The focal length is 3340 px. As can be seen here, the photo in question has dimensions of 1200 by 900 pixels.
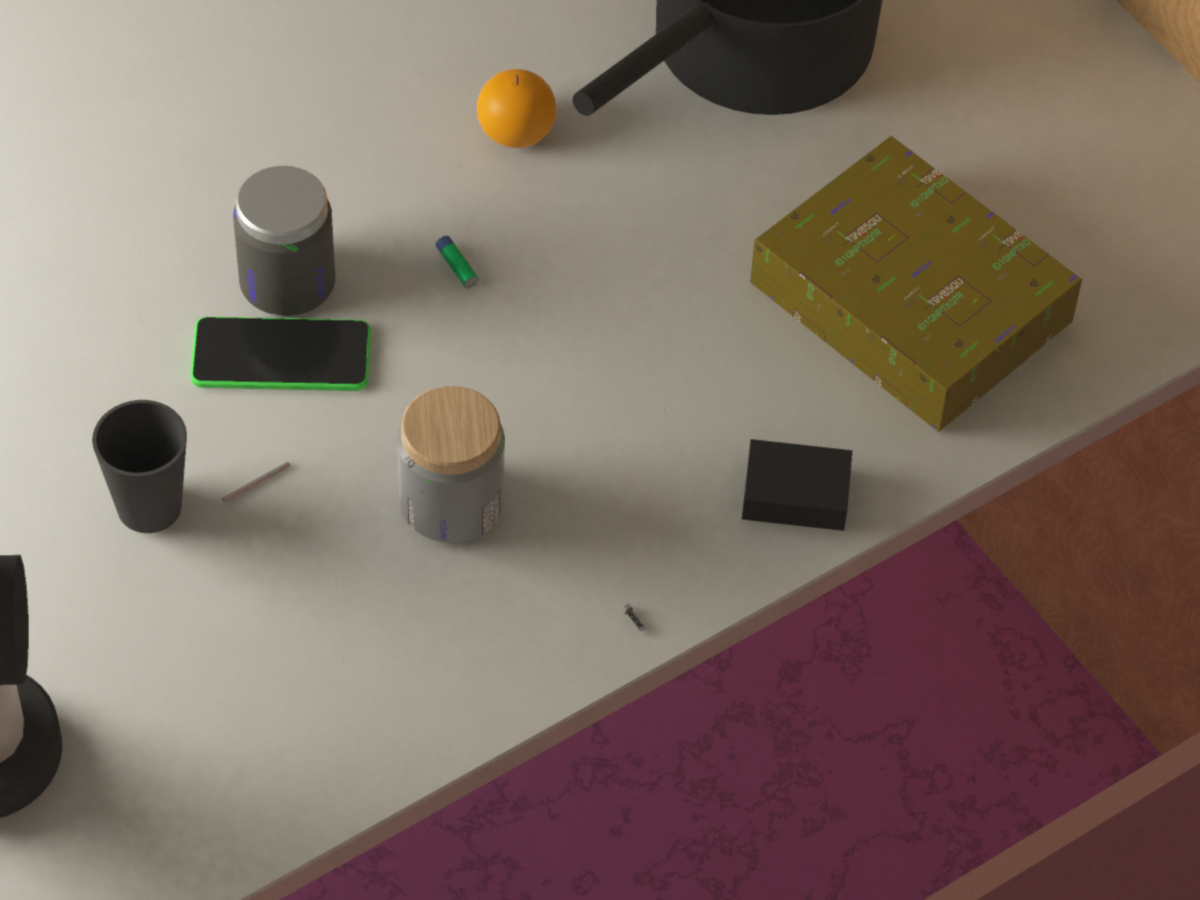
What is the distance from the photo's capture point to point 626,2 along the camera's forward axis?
2.965 meters

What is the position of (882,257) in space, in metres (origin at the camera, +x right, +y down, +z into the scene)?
(0.231, -0.157, 2.728)

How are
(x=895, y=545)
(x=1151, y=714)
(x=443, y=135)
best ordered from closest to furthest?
(x=895, y=545), (x=443, y=135), (x=1151, y=714)

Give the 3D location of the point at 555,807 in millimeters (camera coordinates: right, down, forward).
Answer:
(-47, 376, 3511)

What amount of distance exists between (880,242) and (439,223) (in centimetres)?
37.3

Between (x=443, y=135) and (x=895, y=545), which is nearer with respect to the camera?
(x=895, y=545)

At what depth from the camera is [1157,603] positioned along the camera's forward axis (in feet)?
11.240

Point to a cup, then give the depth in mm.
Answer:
[143,462], 2626 mm

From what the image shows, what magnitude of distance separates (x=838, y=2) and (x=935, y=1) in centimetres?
8.8

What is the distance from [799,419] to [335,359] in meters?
0.380

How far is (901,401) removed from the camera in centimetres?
271.1

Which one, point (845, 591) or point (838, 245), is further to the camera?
point (845, 591)

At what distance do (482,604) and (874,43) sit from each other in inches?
26.47

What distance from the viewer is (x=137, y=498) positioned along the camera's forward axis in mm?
2567

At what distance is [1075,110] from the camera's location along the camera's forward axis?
9.531ft

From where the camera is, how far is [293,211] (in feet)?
8.772

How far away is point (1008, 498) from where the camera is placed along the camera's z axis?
360.7 centimetres

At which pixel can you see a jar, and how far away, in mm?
(451, 464), 2536 mm

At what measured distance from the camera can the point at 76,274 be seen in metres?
2.767
